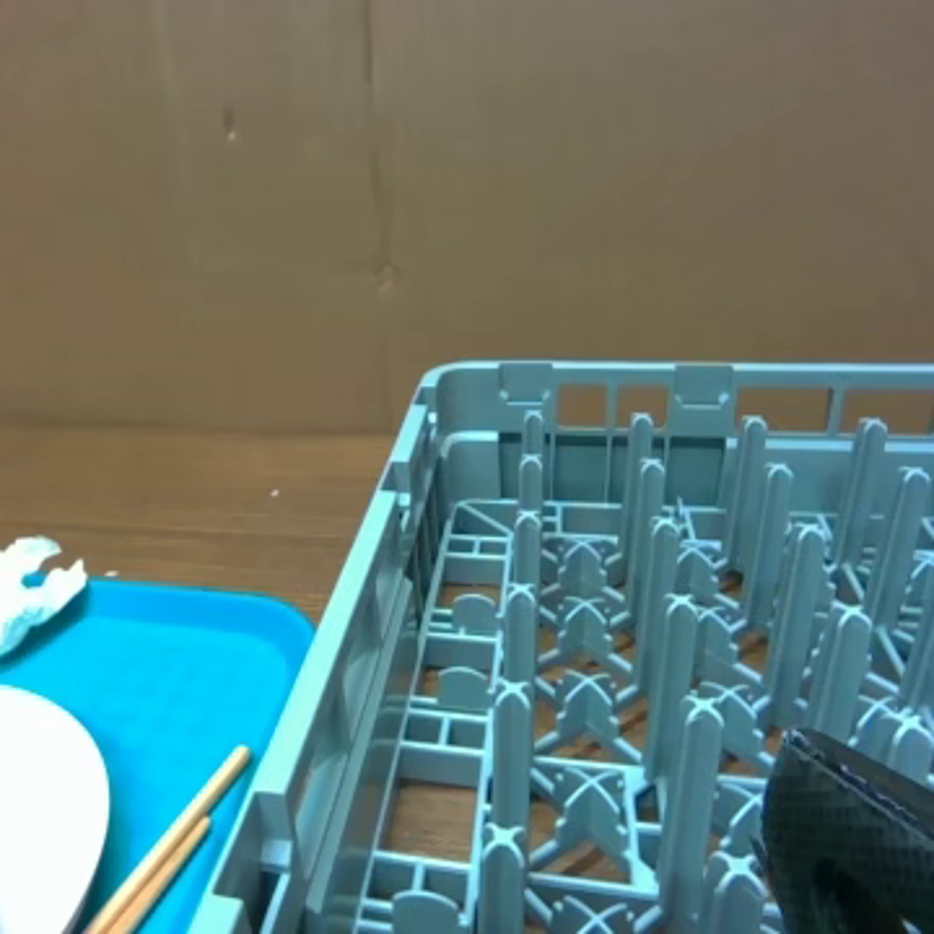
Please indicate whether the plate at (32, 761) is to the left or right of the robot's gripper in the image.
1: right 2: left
2
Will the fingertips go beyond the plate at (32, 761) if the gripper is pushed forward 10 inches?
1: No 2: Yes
2
